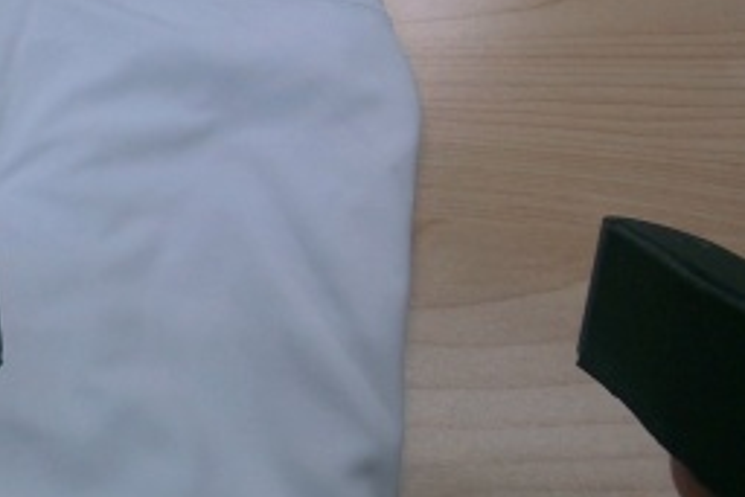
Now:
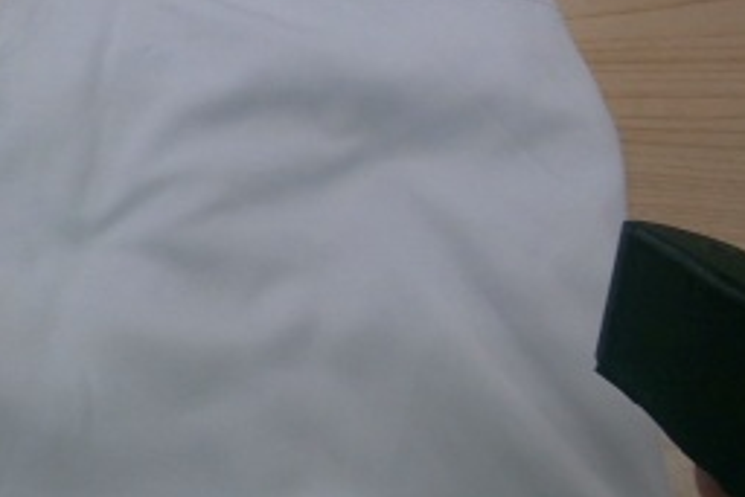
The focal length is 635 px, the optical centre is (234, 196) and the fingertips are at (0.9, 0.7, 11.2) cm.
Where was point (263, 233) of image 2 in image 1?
[125, 184]
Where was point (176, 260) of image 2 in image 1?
[53, 202]
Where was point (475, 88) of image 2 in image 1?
[309, 75]
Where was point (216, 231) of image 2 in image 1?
[87, 182]
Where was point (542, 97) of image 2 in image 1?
[362, 82]
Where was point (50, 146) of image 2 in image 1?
out of view
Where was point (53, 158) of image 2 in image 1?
out of view
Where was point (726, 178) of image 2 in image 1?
[504, 147]
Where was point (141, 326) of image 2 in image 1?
[21, 253]
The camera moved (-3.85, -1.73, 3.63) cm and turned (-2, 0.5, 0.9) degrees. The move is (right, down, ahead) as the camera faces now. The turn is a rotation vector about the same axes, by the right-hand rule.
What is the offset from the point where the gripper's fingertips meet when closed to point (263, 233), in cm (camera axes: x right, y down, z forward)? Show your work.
Match in image 1: (125, 184)
Lens distortion: small
Without the rotation = (125, 184) rotated by (2, -0.5, -0.9) degrees = (119, 164)
Disparity in x = 119 - 263 = -144 px
Pixels from centre = 119 - 234 = -115 px
Depth = (focal length * move right - pixels from centre * move ahead) / disparity = (635 * (-3.85) - (-115) * 3.63) / (-144) = (-2444.75 - (-417.45)) / (-144) = -2027.3 / (-144) = 14.1 cm
Right of the camera = (x - centre x) * depth / focal length = (263 - 234) * 14.1 / 635 = 0.6 cm
Down from the camera = (y - centre y) * depth / focal length = (233 - 196) * 14.1 / 635 = 0.8 cm
Offset = (right, down, depth) - fingertips = (0.6, 0.8, 14.1) - (0.9, 0.7, 11.2) = (-0.3, 0.1, 2.9) cm
Between the fingers? no
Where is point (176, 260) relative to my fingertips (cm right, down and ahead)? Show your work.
Match in image 1: (53, 202)
Lens distortion: small
Without the rotation = (53, 202) rotated by (2, -0.5, -0.9) degrees = (47, 183)
Disparity in x = 47 - 176 = -129 px
Pixels from centre = 47 - 234 = -187 px
Depth = (focal length * move right - pixels from centre * move ahead) / disparity = (635 * (-3.85) - (-187) * 3.63) / (-129) = (-2444.75 - (-678.81)) / (-129) = -1765.94 / (-129) = 13.7 cm
Right of the camera = (x - centre x) * depth / focal length = (176 - 234) * 13.7 / 635 = -1.3 cm
Down from the camera = (y - centre y) * depth / focal length = (260 - 196) * 13.7 / 635 = 1.4 cm
Offset = (right, down, depth) - fingertips = (-1.3, 1.4, 13.7) - (0.9, 0.7, 11.2) = (-2.2, 0.7, 2.5) cm
Between the fingers? no
